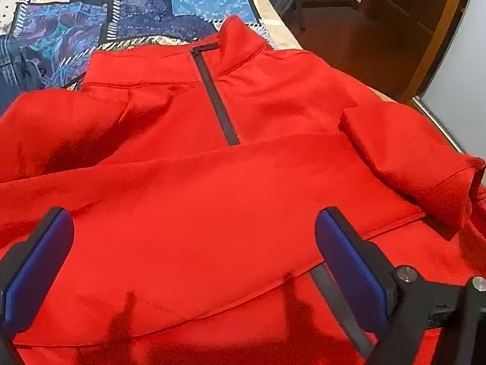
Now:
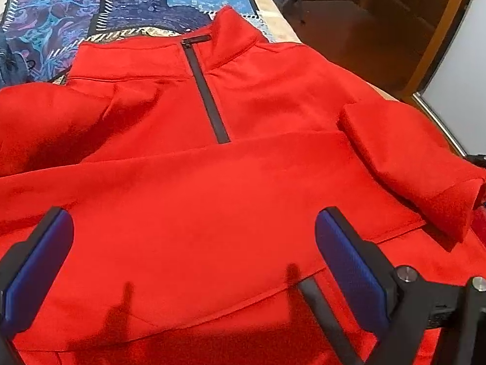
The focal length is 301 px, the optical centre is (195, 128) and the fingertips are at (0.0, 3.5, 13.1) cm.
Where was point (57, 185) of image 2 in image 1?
[77, 187]
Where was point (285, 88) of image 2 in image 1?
[291, 93]
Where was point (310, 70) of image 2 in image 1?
[314, 76]
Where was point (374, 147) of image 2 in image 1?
[375, 147]
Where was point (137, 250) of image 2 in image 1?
[153, 246]
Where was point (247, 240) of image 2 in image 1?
[256, 235]
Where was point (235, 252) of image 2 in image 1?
[246, 246]
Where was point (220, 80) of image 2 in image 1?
[229, 85]
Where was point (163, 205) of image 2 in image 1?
[178, 203]
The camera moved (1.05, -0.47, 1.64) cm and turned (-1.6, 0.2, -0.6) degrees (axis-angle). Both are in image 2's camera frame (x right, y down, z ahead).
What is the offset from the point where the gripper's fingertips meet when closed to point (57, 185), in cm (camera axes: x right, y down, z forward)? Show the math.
In image 1: (77, 187)
Lens distortion: too large to triangulate
Depth by eye: about 22.9 cm
Right of the camera: about -11.5 cm
Down from the camera: about 4.8 cm
From the fingertips = (right, down, depth) - fingertips = (-11.5, 4.8, 22.9) - (0.0, 3.5, 13.1) = (-11.5, 1.3, 9.8) cm
Would closing now pinch that exact spot? no
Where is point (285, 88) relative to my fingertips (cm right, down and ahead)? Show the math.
In image 1: (291, 93)
Lens distortion: small
Without the rotation = (291, 93) rotated by (1.6, -0.2, 0.6) degrees = (291, 86)
Shift in x = 291 - 285 = 6 px, too small to triangulate
Depth by eye: about 28.8 cm
Right of the camera: about 9.0 cm
Down from the camera: about -3.9 cm
From the fingertips = (right, down, depth) - fingertips = (9.0, -3.9, 28.8) - (0.0, 3.5, 13.1) = (9.0, -7.4, 15.7) cm
Would closing now pinch that exact spot? no
